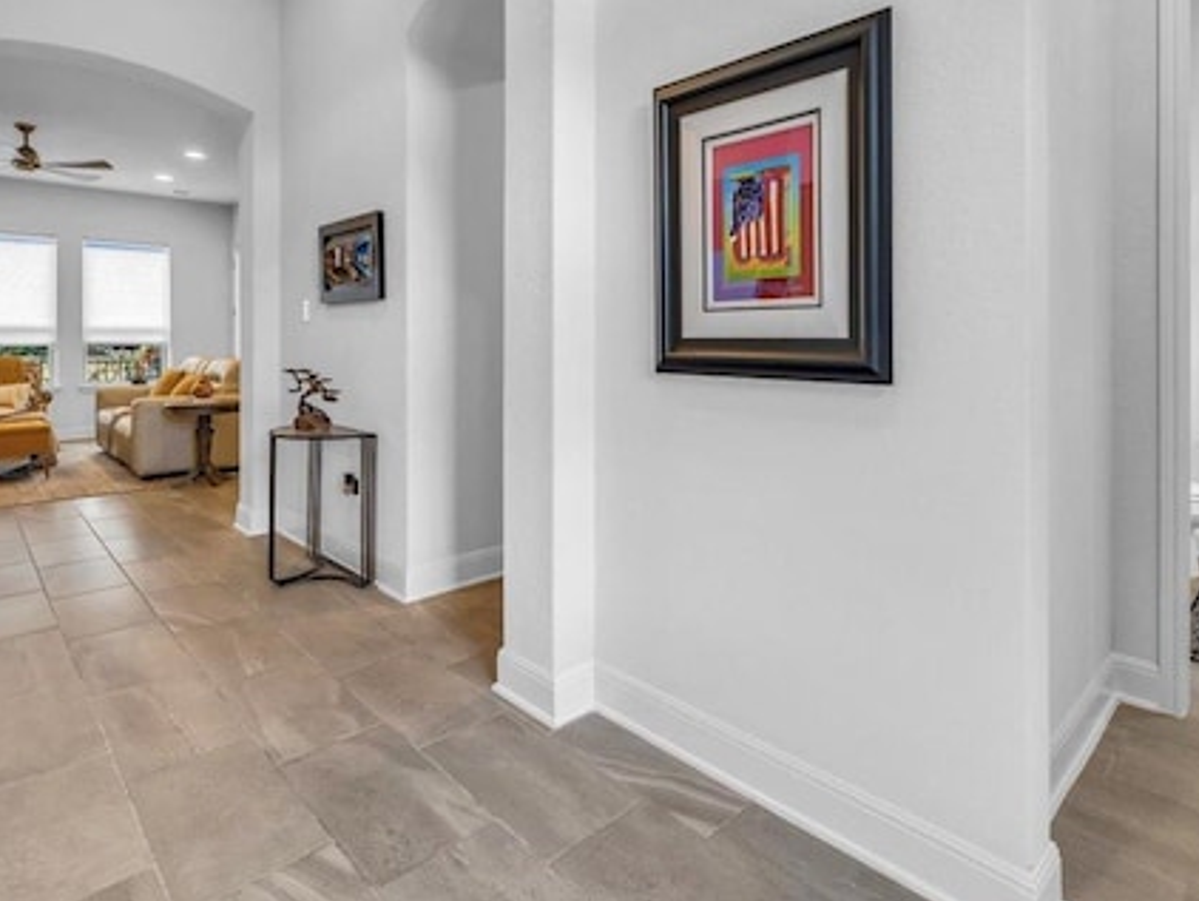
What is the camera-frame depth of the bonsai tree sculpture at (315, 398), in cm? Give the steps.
Edge pixels: (306, 366), (306, 431)
True size parallel to the image plane ≈ 31.3 cm
Size in pixels = 431 - 366 = 65 px
Focal length ≈ 730 px
Distance from the camera = focal length · true size / size in pixels = 730 · 31.3 / 65 = 351.5 cm
